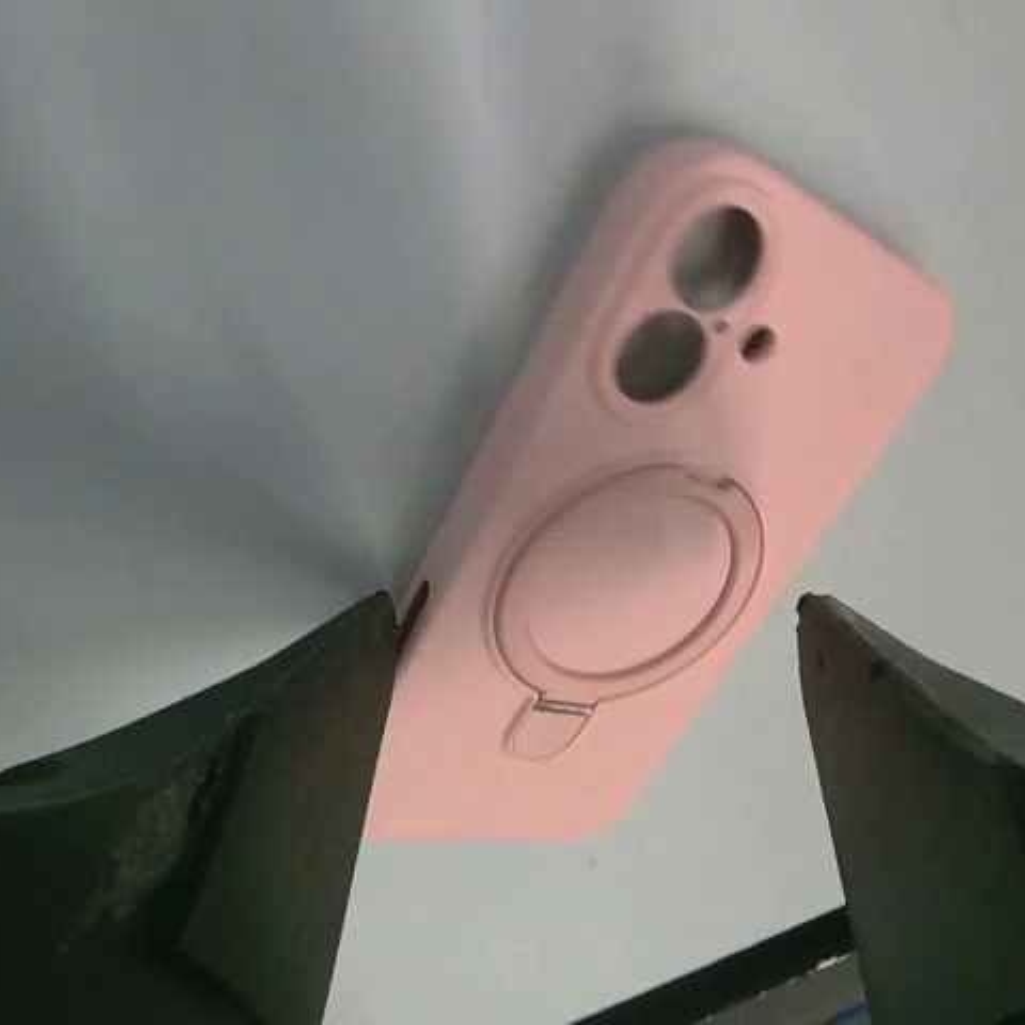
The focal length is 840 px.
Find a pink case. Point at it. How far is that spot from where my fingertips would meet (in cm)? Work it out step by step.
Where the fingertips would meet: pixel (594, 618), depth: about 14.9 cm
Pink case: pixel (620, 539), depth: about 15.2 cm
Forward = object depth - fingertip depth = 15.2 - 14.9 = 0.3 cm
Right of the fingertips: about 0.5 cm
Down from the fingertips: about -1.4 cm
Straight-line distance = sqrt(forward^2 + right^2 + down^2) = sqrt(0.3^2 + 0.5^2 + (-1.4)^2) = 1.5 cm
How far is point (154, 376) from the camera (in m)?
0.118
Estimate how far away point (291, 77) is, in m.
0.104
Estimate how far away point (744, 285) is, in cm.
13.4
